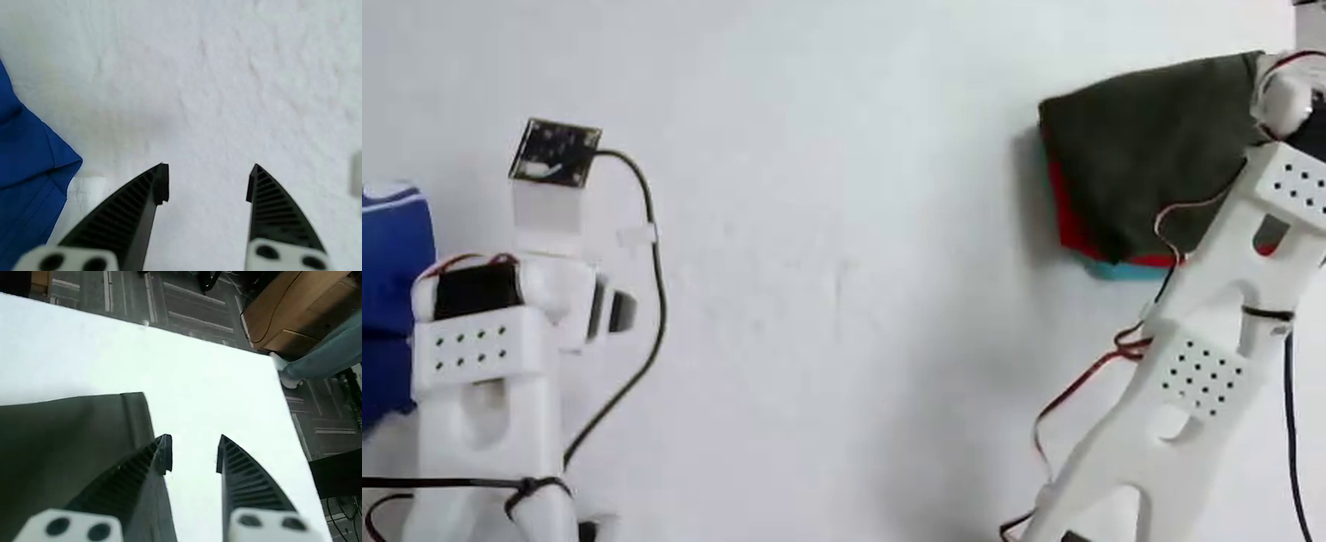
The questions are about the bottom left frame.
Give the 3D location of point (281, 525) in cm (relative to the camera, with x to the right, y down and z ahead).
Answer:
(2.7, 3.4, 7.4)

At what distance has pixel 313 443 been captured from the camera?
159.3 centimetres

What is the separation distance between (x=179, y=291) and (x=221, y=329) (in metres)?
0.34

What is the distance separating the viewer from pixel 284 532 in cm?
7.1

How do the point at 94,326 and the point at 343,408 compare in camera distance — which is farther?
the point at 343,408

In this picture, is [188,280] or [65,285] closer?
[65,285]

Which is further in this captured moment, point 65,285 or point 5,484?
point 65,285

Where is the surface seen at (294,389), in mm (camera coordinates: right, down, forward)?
(727, -118, 1735)

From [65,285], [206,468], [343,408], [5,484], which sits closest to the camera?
[5,484]

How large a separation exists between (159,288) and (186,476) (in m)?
1.47

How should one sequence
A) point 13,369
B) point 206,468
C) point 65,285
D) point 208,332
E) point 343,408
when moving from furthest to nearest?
point 343,408
point 208,332
point 65,285
point 206,468
point 13,369

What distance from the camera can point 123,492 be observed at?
9.2 cm

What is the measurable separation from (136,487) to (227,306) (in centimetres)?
182.7

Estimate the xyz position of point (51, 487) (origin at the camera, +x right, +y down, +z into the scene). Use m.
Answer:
(-0.086, 0.051, 0.162)

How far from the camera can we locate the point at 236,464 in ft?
0.36

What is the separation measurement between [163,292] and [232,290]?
2.008 ft

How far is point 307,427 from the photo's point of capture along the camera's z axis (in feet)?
5.34

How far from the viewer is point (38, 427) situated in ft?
0.54

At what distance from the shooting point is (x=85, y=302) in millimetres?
1223

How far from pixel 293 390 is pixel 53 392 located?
1715 mm

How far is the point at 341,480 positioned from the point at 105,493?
4.396 ft

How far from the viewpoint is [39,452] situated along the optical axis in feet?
0.54

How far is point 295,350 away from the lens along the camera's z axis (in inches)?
69.48
